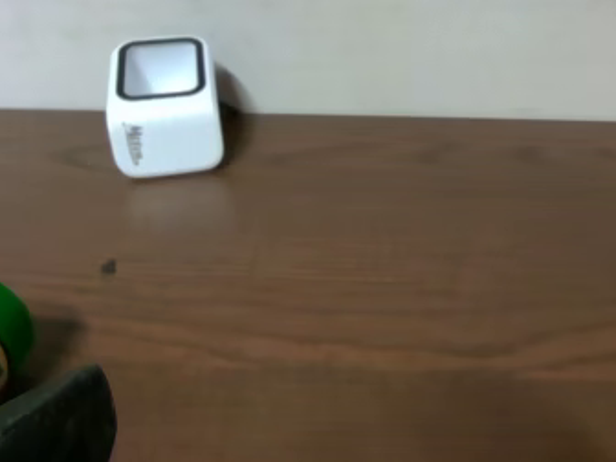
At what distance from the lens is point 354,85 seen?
0.59 meters

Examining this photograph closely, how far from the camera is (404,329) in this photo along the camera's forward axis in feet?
1.12

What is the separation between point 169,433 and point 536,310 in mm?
209

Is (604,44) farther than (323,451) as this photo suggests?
Yes

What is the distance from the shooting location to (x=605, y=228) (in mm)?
402

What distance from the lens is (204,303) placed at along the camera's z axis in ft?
1.25

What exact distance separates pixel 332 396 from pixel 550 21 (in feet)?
1.32

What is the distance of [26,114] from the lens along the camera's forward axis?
26.37 inches

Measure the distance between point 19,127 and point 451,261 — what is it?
474 mm

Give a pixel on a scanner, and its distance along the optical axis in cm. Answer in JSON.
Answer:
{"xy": [162, 105], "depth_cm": 49.6}

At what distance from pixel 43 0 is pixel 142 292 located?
36.8 cm

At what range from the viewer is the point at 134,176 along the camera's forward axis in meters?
0.52

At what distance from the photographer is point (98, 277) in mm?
413

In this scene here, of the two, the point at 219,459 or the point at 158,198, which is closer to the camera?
the point at 219,459

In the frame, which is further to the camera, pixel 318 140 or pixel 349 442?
pixel 318 140

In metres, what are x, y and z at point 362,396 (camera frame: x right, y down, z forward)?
(0.029, 0.084, 0.305)

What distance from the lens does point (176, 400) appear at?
1.044 feet

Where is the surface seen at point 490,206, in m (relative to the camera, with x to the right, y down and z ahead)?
(0.140, -0.019, 0.440)
